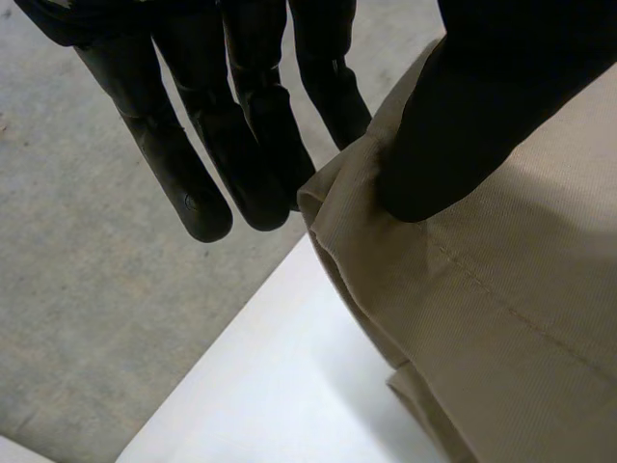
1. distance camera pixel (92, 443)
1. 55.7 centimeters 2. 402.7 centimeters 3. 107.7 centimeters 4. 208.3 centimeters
1
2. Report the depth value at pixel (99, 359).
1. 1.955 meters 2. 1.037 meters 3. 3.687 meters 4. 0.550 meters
4
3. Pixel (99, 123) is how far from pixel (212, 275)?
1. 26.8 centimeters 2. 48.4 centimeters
1
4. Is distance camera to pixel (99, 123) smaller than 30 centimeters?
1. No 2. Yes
1
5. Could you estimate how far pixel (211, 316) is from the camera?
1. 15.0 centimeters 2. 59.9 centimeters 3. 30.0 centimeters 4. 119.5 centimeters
2
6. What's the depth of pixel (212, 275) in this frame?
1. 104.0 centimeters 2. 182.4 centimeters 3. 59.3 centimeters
3
